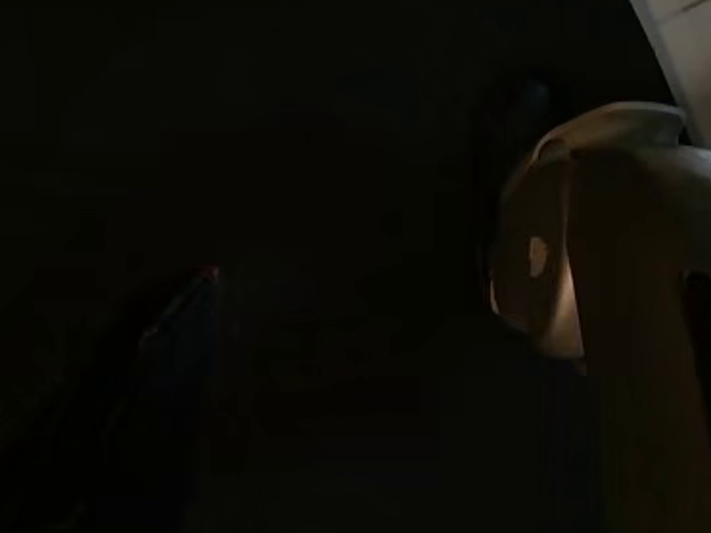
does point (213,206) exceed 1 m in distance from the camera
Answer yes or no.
no
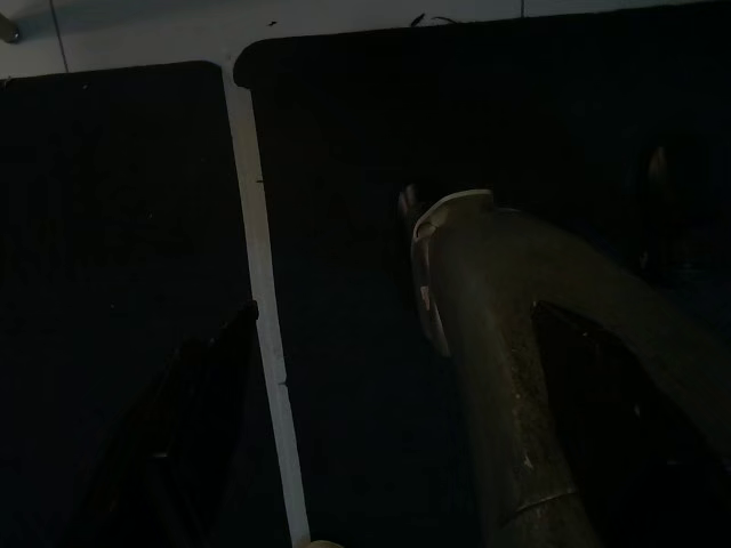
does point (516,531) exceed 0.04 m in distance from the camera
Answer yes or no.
yes
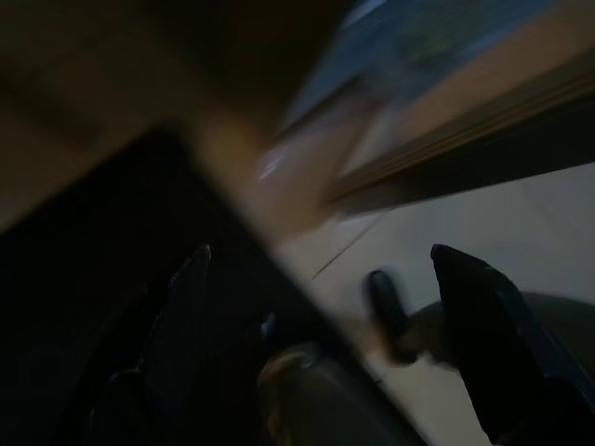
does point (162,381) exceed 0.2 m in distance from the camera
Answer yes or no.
no
